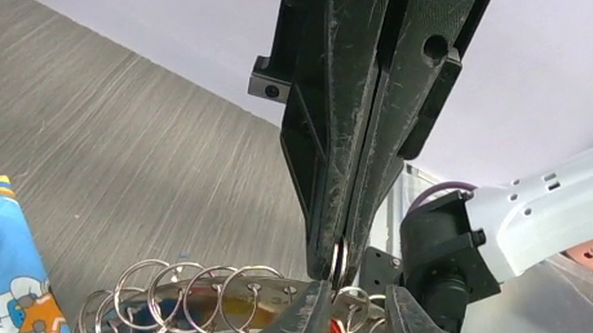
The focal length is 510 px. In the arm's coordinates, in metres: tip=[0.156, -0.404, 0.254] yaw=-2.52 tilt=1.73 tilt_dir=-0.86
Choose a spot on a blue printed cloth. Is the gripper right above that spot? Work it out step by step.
Blue printed cloth: at (7, 328)
Going straight down, the gripper lands: below the picture
Gap right in the picture ≈ -0.127 m
Gap up in the picture ≈ 0.094 m
Picture right, in the arm's axes = (cos(yaw), sin(yaw)) = (cos(-2.52), sin(-2.52)) = (-0.813, -0.582)
Picture up, in the arm's axes = (-sin(yaw), cos(yaw)) = (0.582, -0.813)
Move = gap right × picture right + gap up × picture up = -0.127 × (-0.813, -0.582) + 0.094 × (0.582, -0.813) = (0.158, -0.003) m
Goal = tip + move = (0.156, -0.404) + (0.158, -0.003) = (0.314, -0.407) m
Distance to move = √(0.158² + (-0.003)²) = 0.158 m
Lined up (within 0.02 m)? 0.158 ≥ 0.02, so no
